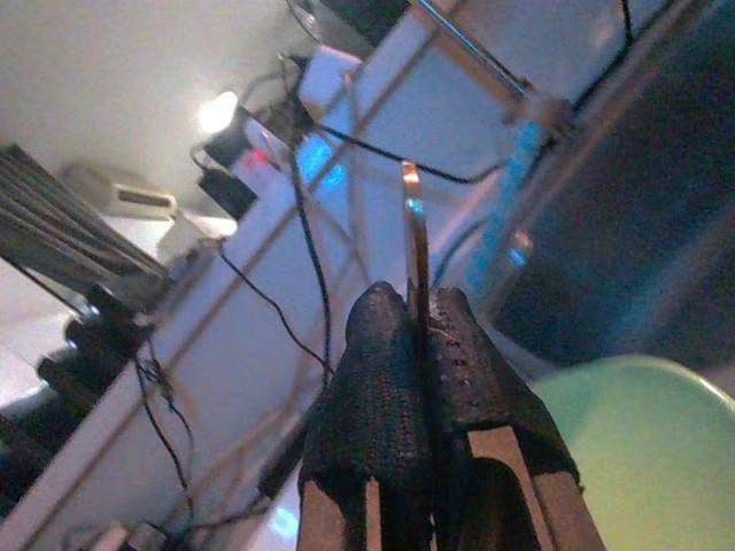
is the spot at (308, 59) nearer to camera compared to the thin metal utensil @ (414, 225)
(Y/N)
N.

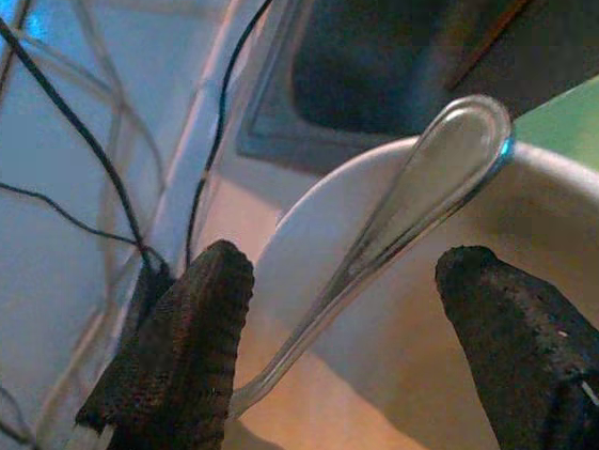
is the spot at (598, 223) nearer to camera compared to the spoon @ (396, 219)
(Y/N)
Y.

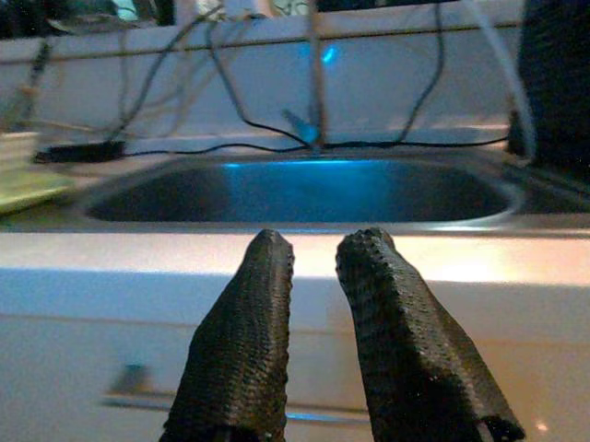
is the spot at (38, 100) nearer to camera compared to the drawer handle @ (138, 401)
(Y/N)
N.

